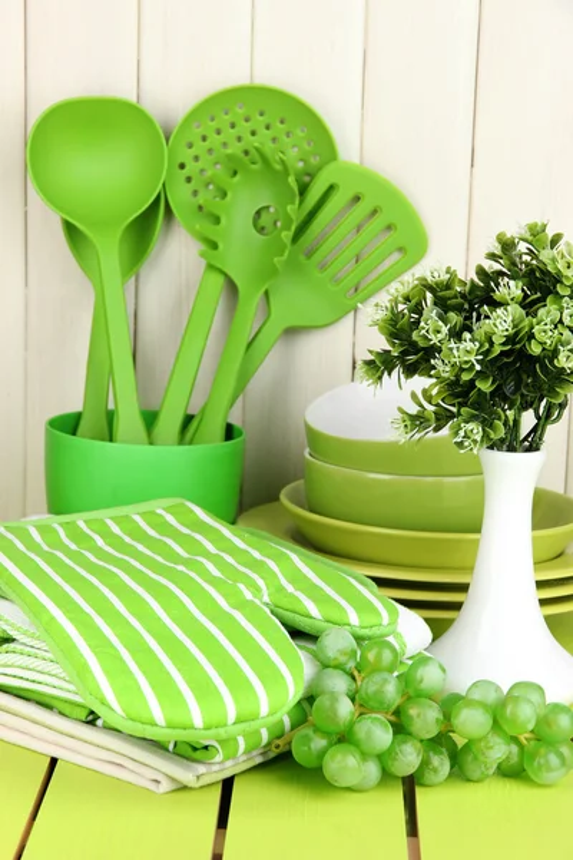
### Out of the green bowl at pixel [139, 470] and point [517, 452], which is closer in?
point [517, 452]

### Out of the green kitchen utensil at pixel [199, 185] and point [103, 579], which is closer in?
point [103, 579]

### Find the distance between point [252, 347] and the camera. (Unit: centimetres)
125.2 cm

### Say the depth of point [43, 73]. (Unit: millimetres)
1274 mm

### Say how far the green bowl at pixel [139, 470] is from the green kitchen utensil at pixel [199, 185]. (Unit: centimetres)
21.2 cm

